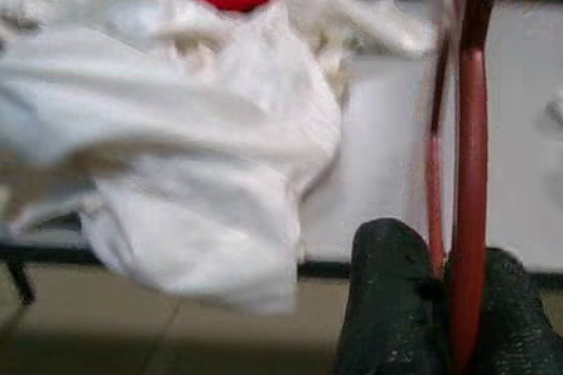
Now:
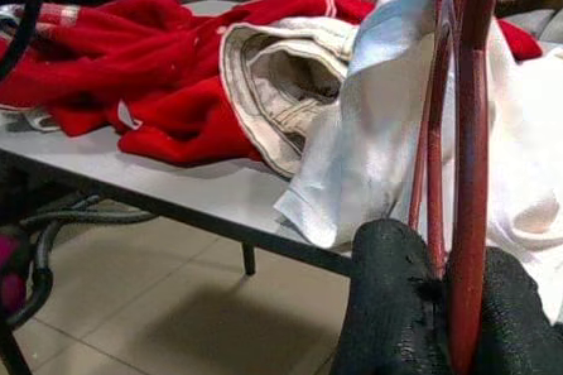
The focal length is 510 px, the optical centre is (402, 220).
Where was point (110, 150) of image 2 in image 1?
out of view
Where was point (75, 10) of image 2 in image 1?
out of view
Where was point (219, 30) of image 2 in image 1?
out of view
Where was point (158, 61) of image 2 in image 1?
out of view
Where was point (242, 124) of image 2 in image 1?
out of view
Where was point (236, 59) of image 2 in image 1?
out of view
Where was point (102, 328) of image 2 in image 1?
out of view
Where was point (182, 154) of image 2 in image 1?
out of view
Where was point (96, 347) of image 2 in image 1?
out of view
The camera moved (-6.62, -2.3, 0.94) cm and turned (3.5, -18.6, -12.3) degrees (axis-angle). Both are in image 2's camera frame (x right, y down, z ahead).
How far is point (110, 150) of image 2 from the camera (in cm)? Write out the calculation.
Same point in image 1: out of view, so can't triangulate
Estimated depth ≈ 41.3 cm
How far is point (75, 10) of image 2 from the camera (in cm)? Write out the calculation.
Same point in image 1: out of view, so can't triangulate
Estimated depth ≈ 45.9 cm
